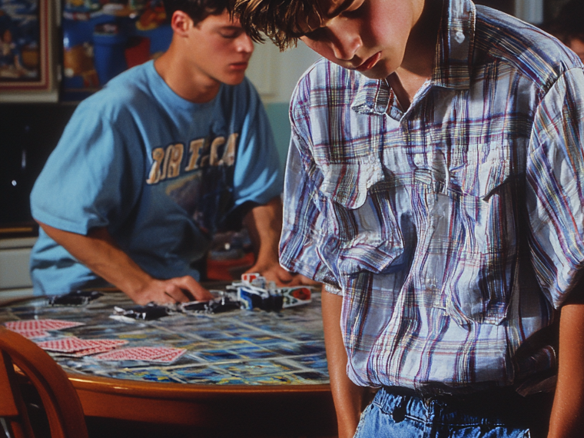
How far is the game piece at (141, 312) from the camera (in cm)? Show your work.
Edges: (112, 314), (170, 309)
Physical span ≈ 13.2 cm
Span in pixels = √((170 − 112)² + (314 − 309)²) = 58 px
Focal length ≈ 970 px
Distance = focal length × physical span / span in pixels = 970 × 13.2 / 58 = 220.8 cm
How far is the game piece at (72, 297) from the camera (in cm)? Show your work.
Edges: (48, 298), (100, 296)
Physical span ≈ 12.9 cm
Span in pixels = √((100 − 48)² + (298 − 296)²) = 52 px
Distance = focal length × physical span / span in pixels = 970 × 12.9 / 52 = 240.6 cm
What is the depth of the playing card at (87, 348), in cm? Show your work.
Edges: (36, 341), (119, 345)
Physical span ≈ 16.7 cm
Span in pixels = √((119 − 36)² + (345 − 341)²) = 83 px
Distance = focal length × physical span / span in pixels = 970 × 16.7 / 83 = 195.2 cm
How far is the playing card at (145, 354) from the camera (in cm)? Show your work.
Edges: (96, 354), (179, 357)
Physical span ≈ 16.0 cm
Span in pixels = √((179 − 96)² + (357 − 354)²) = 83 px
Distance = focal length × physical span / span in pixels = 970 × 16.0 / 83 = 187.0 cm
